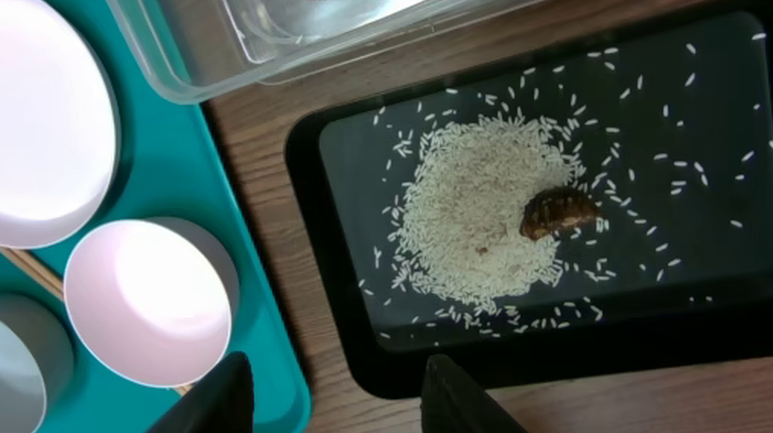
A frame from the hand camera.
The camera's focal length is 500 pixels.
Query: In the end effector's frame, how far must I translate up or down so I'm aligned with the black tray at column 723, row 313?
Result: down: 0.111 m
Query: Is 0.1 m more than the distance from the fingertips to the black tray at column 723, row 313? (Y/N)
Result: N
